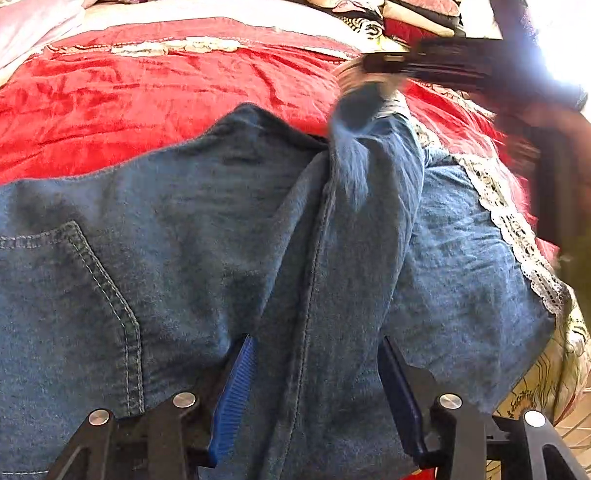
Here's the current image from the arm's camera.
Kindly provide the distance between the point at (479,400) and the point at (318,266). I need it in centimeters.
Answer: 11.9 centimetres.
What is the direct line distance between the point at (173,156) and the point at (366,365) (centimeters)?
Answer: 15.0 centimetres.
I want to know how far the point at (567,182) is from the camera. I need it in centimeters.
Answer: 14.0 centimetres.
Tell me how far into the scene the point at (181,110) sits, measured from the camera. I need it in centimeters.
Answer: 22.1 centimetres.
Depth reading at the point at (426,357) (centimeters)?
Answer: 13.4 centimetres.
closer to camera: the point at (318,266) or the point at (173,156)?
Answer: The point at (318,266).
How much distance separates the camera from the point at (366,365) (centimeters)?
Answer: 12.3 centimetres.
the depth at the point at (479,400) (centimeters)?
Answer: 12.6 centimetres.
